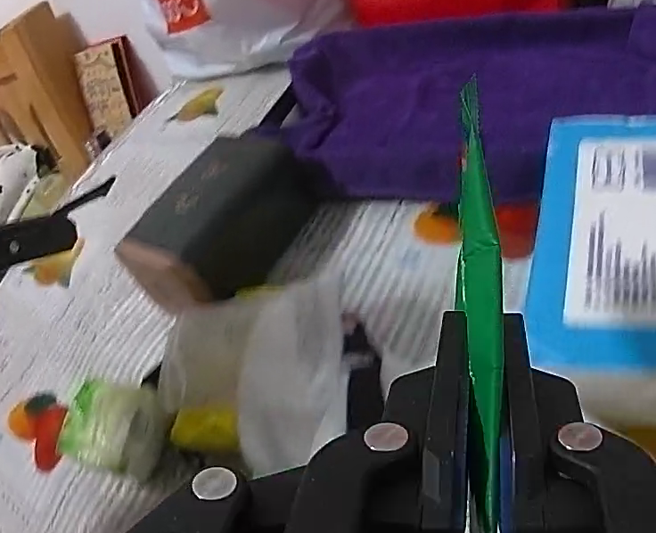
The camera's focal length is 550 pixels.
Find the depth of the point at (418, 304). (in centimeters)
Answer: 31 cm
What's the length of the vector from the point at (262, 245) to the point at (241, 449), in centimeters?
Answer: 15 cm
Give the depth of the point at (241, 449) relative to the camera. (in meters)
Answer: 0.24 m
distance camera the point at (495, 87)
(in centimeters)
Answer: 42 cm
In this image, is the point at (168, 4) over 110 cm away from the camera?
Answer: no
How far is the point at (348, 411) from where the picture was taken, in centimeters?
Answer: 25 cm
